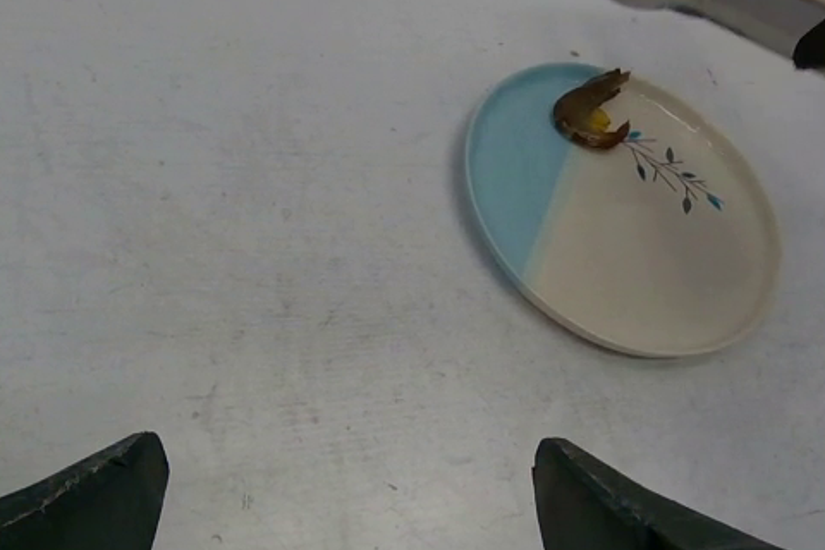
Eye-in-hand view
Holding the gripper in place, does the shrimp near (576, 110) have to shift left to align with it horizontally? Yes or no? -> Yes
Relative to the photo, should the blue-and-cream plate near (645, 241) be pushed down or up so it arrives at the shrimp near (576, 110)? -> up
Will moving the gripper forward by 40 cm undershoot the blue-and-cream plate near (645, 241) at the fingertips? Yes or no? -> No
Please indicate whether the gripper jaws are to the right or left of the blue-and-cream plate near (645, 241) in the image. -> left
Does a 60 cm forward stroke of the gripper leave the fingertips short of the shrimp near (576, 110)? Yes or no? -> No
